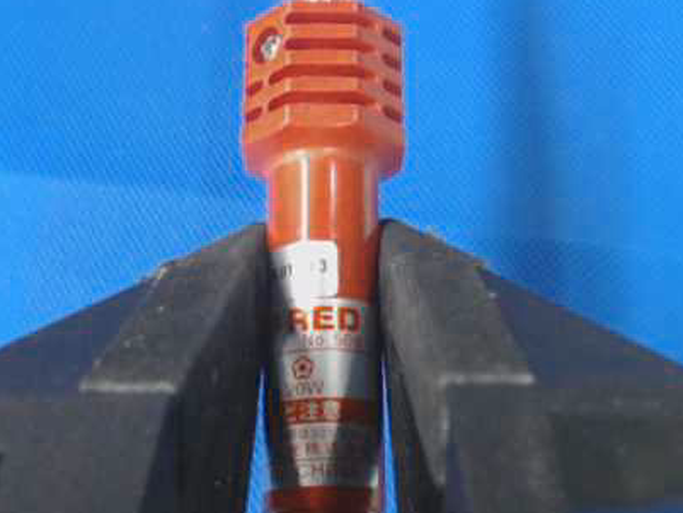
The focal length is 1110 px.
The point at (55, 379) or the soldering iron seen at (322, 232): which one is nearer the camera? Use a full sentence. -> In this photo, of the point at (55, 379) and the soldering iron seen at (322, 232), the one closer to the camera is the point at (55, 379).
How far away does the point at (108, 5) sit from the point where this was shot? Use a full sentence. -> From the viewpoint of this photo, the point at (108, 5) is 23.4 cm away.
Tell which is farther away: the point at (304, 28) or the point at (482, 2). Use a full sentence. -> As for the point at (304, 28) and the point at (482, 2), the farther away is the point at (482, 2).
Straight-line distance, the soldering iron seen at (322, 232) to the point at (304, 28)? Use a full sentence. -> The estimated distance from the point at (304, 28) to the soldering iron seen at (322, 232) is 2.9 cm.
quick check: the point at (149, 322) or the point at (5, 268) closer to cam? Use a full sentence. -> Depth-wise, of the point at (149, 322) and the point at (5, 268), the nearer is the point at (149, 322).
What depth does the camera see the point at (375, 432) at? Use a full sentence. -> The point at (375, 432) is at a depth of 15.1 cm.
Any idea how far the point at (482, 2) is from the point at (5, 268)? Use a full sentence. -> The distance from the point at (482, 2) to the point at (5, 268) is 11.0 cm.
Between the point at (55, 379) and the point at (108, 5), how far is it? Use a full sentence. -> The direct distance between the point at (108, 5) and the point at (55, 379) works out to 15.8 cm.
